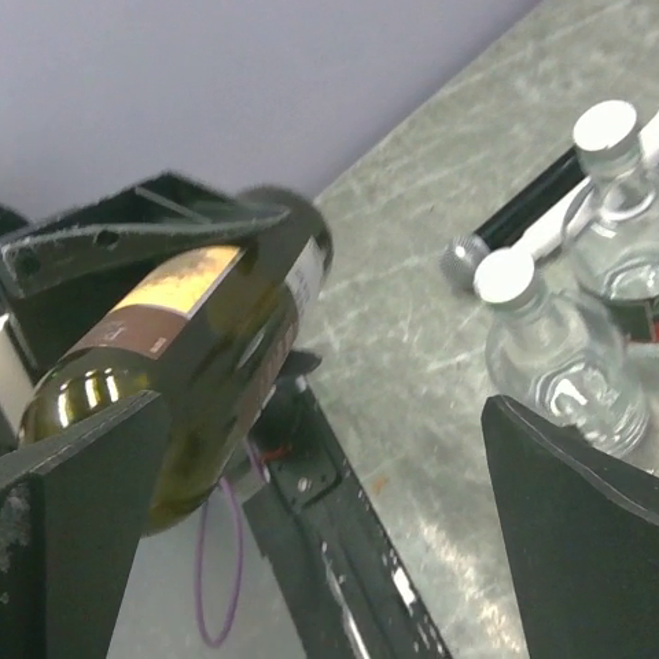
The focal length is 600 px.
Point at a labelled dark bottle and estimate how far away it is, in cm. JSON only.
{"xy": [194, 337], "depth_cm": 22.4}
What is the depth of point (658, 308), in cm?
42.1
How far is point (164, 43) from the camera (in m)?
0.62
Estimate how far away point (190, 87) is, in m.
0.66
